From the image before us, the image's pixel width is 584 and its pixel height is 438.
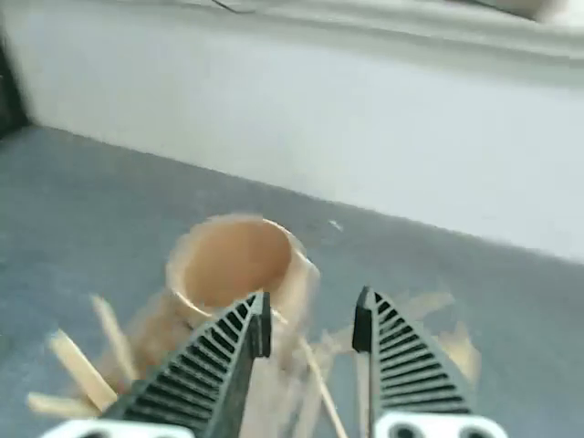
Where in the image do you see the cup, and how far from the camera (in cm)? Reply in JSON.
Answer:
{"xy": [240, 264], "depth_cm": 28.3}

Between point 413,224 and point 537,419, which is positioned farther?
point 413,224

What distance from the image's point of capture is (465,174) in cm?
47.9

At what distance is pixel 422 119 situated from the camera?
45.9cm

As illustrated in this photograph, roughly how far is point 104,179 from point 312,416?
44.7 cm

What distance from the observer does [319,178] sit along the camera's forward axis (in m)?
0.559

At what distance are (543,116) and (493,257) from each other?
17.0cm

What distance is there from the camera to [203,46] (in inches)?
20.02

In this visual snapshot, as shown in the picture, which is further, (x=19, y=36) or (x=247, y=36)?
(x=19, y=36)

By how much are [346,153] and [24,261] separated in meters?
0.399

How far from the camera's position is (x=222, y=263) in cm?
27.6

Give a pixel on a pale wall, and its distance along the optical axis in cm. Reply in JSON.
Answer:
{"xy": [366, 136], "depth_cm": 49.6}

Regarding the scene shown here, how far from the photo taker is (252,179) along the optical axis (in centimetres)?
60.4

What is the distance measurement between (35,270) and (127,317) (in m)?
0.136

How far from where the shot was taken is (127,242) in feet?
1.636

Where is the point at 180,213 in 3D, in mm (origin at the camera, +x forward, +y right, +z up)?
(542, -162, 9)

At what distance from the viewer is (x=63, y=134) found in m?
0.691

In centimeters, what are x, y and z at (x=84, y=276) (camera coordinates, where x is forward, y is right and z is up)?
(45.6, -24.1, -6.2)

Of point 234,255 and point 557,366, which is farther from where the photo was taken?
point 557,366
